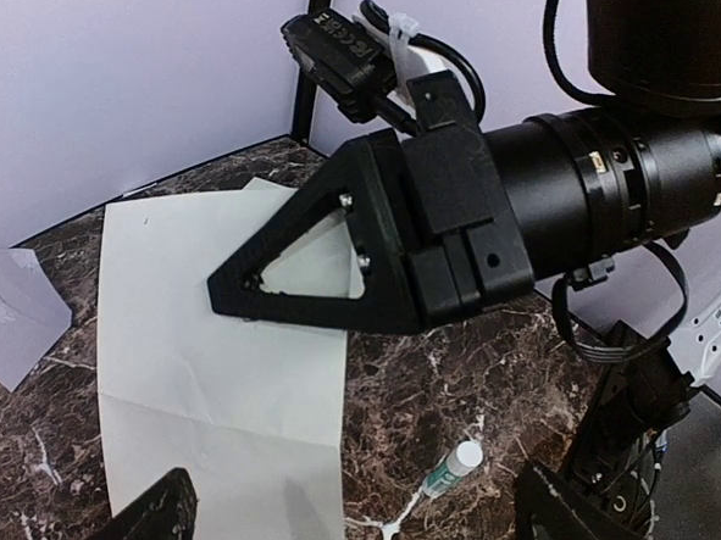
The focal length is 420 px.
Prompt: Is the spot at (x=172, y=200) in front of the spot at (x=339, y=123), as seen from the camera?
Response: yes

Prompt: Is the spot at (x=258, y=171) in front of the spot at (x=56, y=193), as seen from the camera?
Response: no

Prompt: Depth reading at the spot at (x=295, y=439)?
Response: 146 mm

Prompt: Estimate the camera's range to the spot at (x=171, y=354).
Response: 161 mm

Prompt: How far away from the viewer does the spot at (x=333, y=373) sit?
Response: 145 mm

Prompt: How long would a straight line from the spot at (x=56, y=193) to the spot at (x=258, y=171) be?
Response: 342 mm

